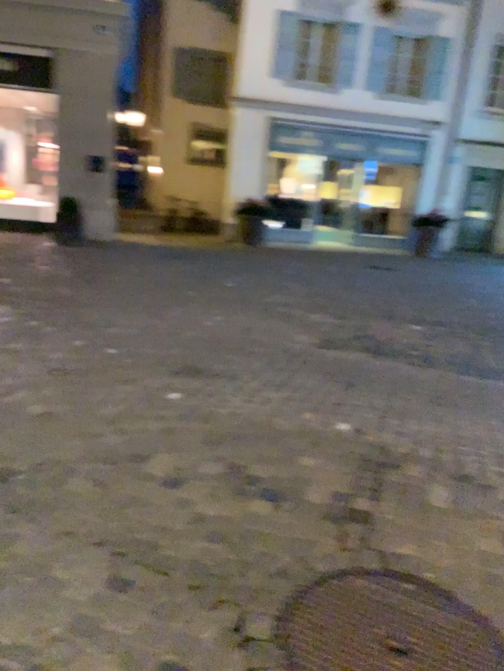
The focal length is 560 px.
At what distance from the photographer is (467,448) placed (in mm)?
3092

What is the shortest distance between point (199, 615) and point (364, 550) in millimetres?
719

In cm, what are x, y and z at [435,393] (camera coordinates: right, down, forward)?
(130, 46, 398)

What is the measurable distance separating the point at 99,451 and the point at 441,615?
1649mm

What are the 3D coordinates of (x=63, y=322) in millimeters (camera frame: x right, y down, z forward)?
(-1582, -48, 4738)

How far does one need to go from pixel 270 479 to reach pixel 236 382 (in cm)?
125

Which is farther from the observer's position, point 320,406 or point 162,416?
point 320,406

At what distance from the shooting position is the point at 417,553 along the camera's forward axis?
85.5 inches

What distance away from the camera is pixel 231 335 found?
4.89 m

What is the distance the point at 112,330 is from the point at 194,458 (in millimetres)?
2213

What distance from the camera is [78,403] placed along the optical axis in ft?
10.5

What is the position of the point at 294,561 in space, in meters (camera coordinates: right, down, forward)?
(0.16, 0.86, 2.07)

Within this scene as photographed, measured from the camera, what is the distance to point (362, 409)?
11.6 ft

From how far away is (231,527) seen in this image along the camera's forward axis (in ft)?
7.32

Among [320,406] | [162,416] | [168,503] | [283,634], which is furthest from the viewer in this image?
[320,406]

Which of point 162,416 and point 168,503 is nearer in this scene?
point 168,503

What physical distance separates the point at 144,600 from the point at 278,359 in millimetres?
2692

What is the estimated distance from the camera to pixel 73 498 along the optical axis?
2.33m

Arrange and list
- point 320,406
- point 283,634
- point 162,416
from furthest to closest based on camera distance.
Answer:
point 320,406
point 162,416
point 283,634

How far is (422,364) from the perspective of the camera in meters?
4.66

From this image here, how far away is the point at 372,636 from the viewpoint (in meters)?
1.75

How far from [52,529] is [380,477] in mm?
1485
